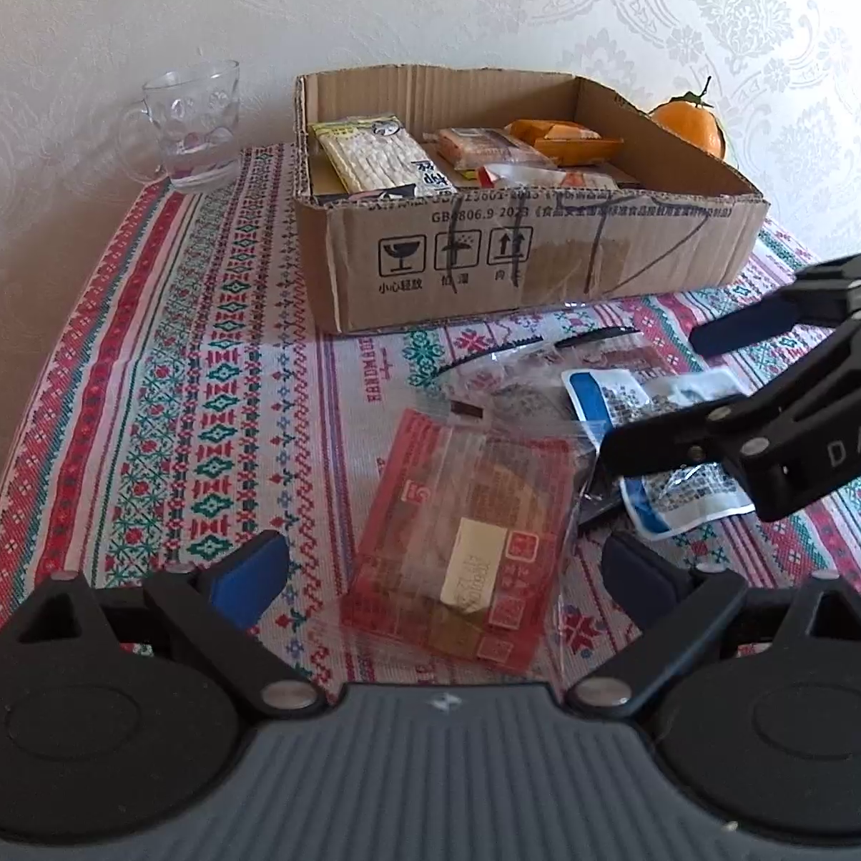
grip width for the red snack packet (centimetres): 6.0
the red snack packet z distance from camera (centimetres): 15.4
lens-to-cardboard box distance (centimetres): 22.6
